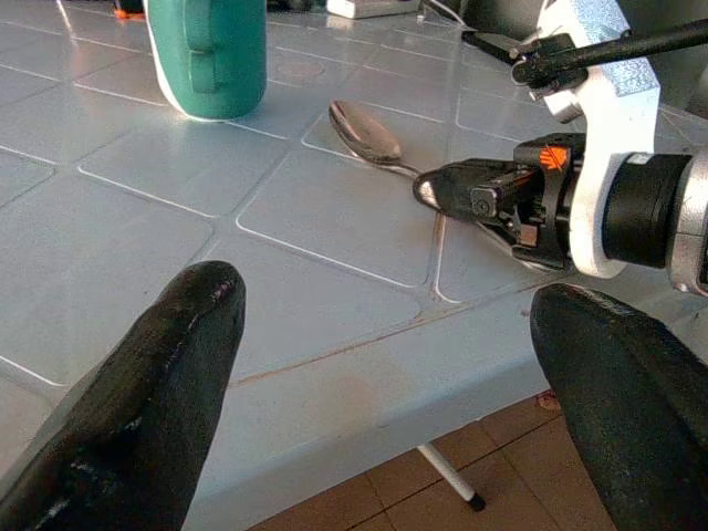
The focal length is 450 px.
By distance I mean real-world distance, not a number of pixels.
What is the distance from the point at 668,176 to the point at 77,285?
23.4cm

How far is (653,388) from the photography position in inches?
2.54

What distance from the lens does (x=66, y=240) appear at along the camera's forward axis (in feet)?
0.676

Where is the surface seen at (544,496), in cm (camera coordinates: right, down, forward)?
(35.8, 44.4, 85.9)

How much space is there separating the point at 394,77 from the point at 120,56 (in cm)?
26.5

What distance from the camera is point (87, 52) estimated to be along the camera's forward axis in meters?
0.427

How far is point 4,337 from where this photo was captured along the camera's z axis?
160 millimetres

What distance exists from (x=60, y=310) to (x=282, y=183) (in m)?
0.134

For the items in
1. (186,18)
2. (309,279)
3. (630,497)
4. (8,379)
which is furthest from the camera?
(186,18)

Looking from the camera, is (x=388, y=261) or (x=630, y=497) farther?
(x=388, y=261)

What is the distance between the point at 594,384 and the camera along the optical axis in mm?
78

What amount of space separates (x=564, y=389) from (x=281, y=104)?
33.4 cm

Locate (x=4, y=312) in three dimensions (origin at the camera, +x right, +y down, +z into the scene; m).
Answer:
(-0.134, 0.018, 0.169)

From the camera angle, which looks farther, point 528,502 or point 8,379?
point 528,502

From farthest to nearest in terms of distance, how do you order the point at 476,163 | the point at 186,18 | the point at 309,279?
the point at 186,18
the point at 476,163
the point at 309,279

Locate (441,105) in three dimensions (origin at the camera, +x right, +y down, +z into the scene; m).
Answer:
(0.075, -0.143, 0.404)

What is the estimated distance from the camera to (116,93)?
350 mm

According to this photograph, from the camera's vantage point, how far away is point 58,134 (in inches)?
11.31

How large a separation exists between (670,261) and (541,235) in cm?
4.9

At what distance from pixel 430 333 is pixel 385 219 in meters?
0.083

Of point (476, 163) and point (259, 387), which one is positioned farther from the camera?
point (476, 163)

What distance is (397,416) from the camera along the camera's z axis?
0.157 meters

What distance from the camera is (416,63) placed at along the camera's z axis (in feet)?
1.668
